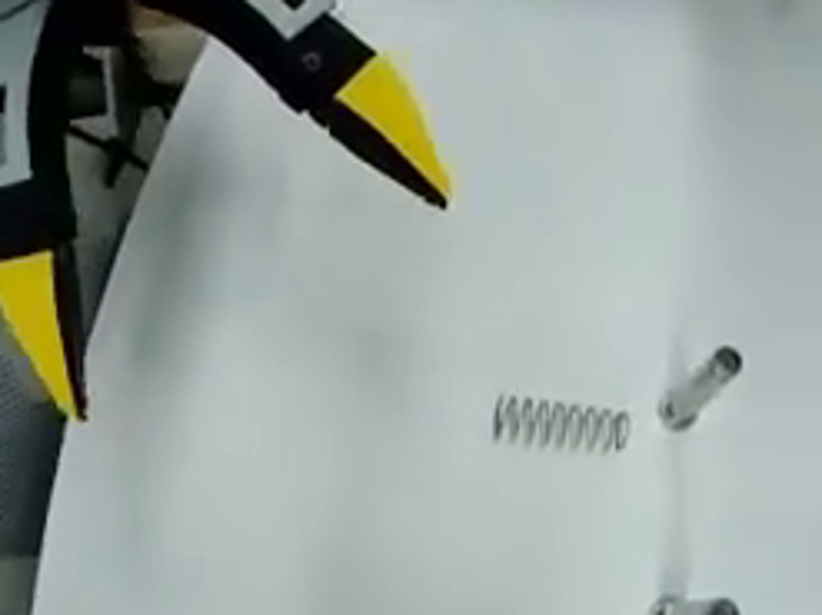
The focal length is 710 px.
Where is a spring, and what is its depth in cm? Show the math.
Position in the image: (534, 423)
Edge pixels: (492, 416), (627, 437)
Size in pixels = sqrt((627 - 492)^2 + (437 - 416)^2) = 137 px
Real size: about 5.5 cm
Distance = focal length * real size / size in pixels = 710 * 5.5 / 137 = 28.5 cm
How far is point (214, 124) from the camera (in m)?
0.328
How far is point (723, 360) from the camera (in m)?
0.231
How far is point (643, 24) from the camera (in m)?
0.362
